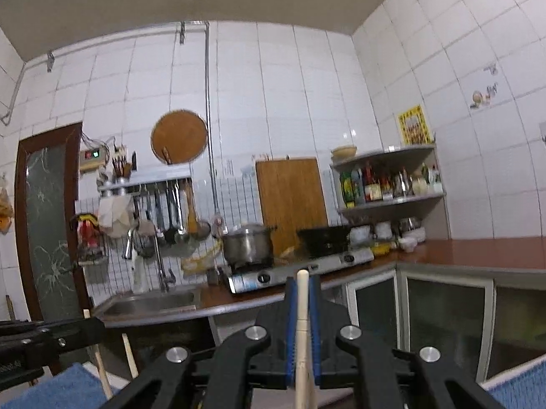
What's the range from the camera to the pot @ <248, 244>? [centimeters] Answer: Depth: 113.8 centimeters.
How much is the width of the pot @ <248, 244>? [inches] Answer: roughly 9.0 inches
